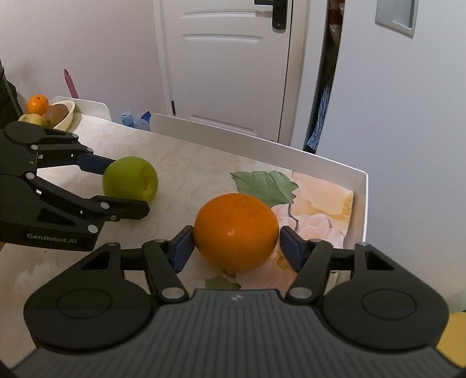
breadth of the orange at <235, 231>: 5.1 centimeters
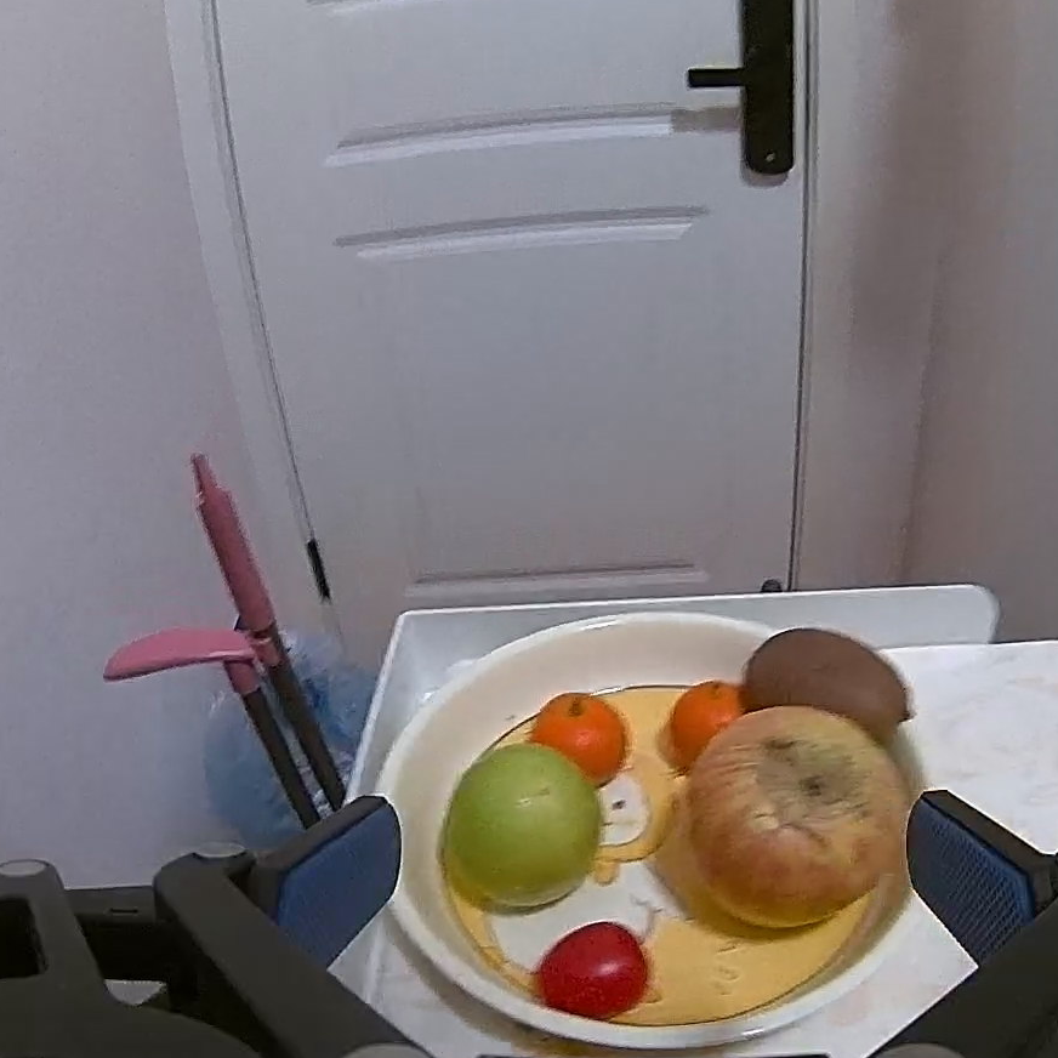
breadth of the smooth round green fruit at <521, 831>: 5.1 centimeters
